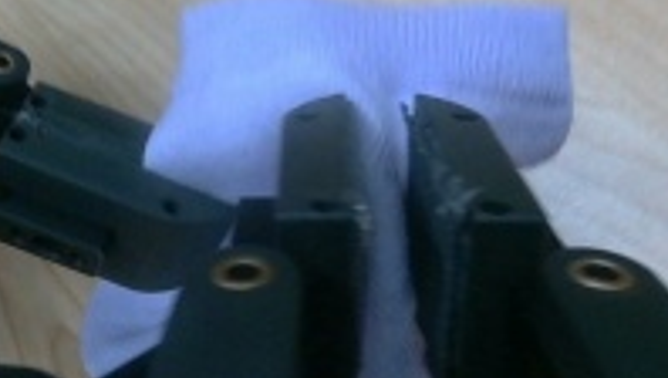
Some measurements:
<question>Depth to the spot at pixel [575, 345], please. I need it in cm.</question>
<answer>6.4 cm.</answer>
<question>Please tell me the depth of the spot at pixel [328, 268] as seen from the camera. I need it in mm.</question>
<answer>77 mm.</answer>
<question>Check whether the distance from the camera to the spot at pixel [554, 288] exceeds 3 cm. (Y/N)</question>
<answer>Y.</answer>
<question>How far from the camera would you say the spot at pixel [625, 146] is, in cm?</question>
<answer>16.9 cm.</answer>
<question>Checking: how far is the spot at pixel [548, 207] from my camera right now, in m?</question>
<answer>0.165 m.</answer>
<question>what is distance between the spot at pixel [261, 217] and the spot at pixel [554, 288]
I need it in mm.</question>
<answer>34 mm.</answer>
